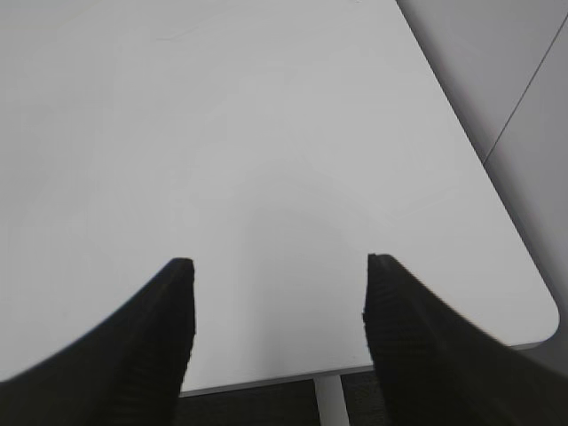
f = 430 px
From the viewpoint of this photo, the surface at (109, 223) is 403 mm away.
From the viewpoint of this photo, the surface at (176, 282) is 101 mm away.
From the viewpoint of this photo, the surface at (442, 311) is 88 mm away.
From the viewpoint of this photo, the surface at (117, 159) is 451 mm away.
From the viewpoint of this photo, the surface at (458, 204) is 421 mm away.
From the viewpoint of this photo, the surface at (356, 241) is 394 mm away.
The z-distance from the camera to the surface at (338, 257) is 384 mm.
